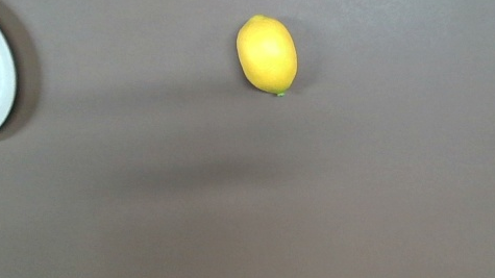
How wide must the gripper open to fit around the lemon? Reply in plain English. Side to side, the width of the lemon is about 6.3 centimetres.
